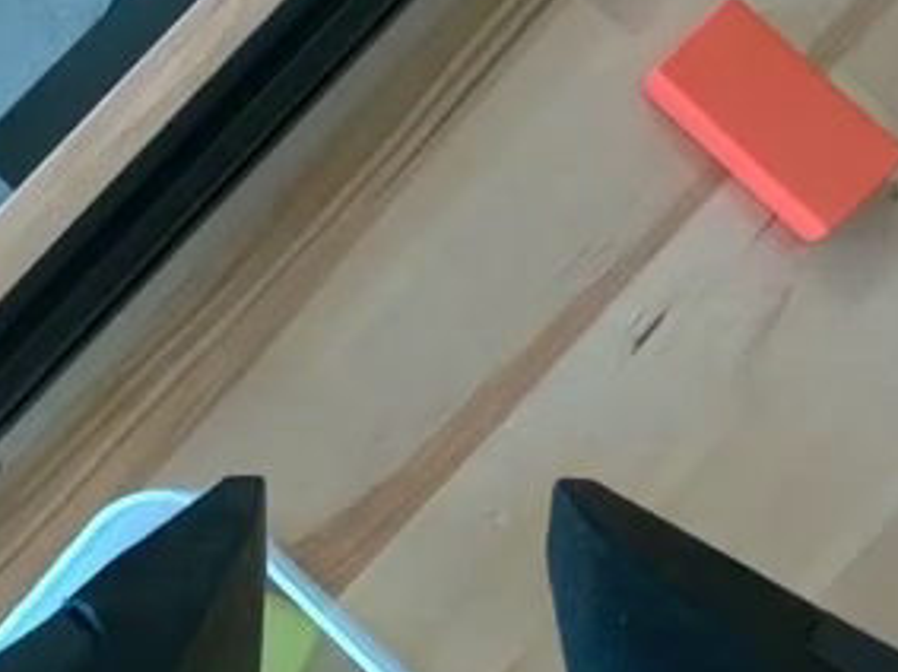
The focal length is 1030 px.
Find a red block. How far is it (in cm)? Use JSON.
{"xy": [775, 115], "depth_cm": 25.9}
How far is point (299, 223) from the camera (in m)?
0.281
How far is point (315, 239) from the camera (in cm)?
28.0
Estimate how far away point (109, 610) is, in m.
0.074
